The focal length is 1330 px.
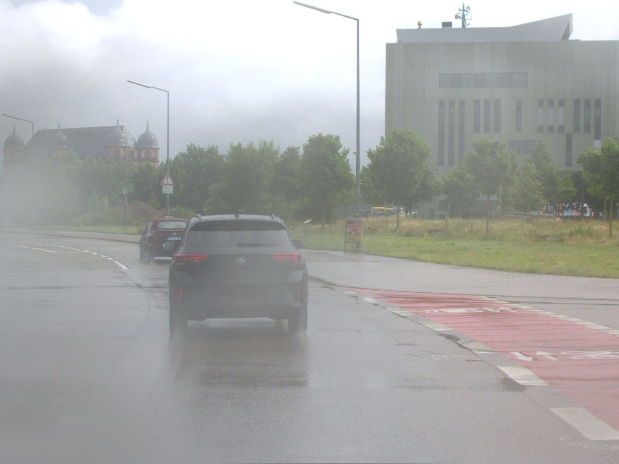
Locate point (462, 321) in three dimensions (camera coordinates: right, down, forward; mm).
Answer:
(2215, 1289, 19117)

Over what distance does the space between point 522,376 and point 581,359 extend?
162cm

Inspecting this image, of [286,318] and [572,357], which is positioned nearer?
[572,357]

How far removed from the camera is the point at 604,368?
12950mm

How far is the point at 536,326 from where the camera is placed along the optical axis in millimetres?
17812

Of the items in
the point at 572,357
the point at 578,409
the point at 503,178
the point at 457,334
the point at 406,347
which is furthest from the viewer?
the point at 503,178

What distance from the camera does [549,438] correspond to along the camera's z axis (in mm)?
8960

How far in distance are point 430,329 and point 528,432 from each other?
871 centimetres

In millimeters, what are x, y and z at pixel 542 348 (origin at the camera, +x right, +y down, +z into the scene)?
(2677, 1336, 15218)

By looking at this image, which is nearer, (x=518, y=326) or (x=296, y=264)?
(x=296, y=264)

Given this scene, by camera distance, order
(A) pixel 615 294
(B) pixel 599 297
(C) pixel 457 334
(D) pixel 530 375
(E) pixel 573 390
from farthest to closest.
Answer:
(A) pixel 615 294 → (B) pixel 599 297 → (C) pixel 457 334 → (D) pixel 530 375 → (E) pixel 573 390

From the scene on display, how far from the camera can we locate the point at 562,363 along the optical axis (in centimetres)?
1366

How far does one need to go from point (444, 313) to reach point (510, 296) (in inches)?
161

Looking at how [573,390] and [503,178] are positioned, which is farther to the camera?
[503,178]

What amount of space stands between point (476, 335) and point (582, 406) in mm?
6508

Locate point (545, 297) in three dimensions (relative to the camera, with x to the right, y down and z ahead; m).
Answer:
(4.32, 1.18, 24.21)

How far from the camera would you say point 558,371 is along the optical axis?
1290 centimetres

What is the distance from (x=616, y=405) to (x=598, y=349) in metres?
4.22

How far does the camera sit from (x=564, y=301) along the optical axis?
23.3 m

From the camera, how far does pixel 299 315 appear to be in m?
16.1

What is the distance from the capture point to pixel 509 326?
18.0m

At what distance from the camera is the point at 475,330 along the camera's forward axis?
17.4 meters

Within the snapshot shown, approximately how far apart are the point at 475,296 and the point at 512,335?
815 centimetres
